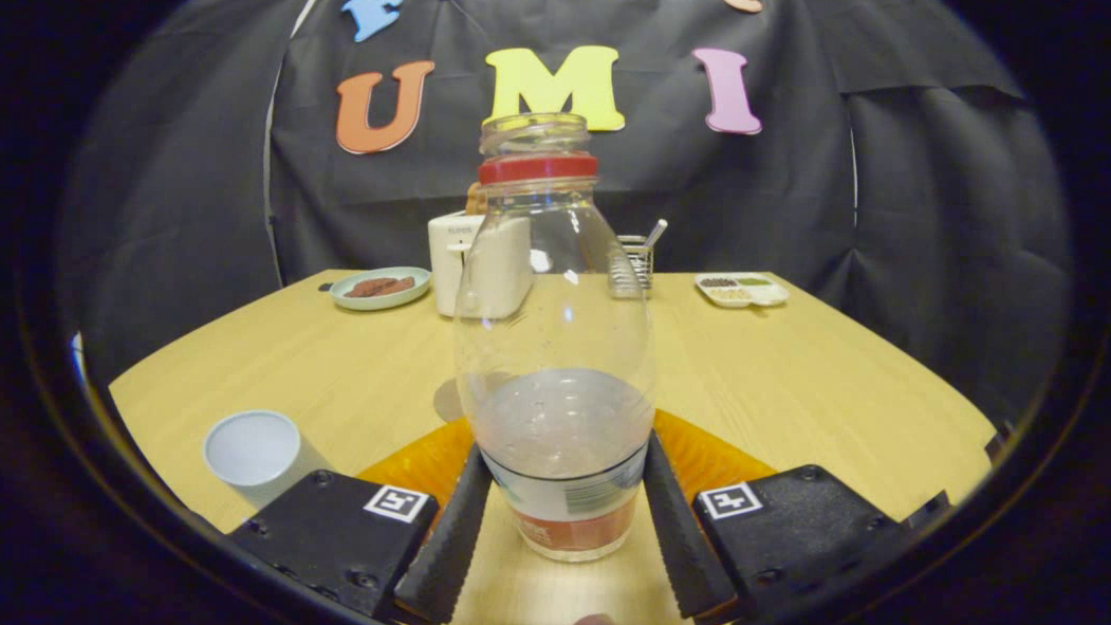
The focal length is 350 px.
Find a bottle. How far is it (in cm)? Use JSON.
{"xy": [556, 371], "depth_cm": 8.6}
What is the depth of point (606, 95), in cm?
73.6
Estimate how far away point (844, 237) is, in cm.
74.7
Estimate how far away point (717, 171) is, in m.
0.752
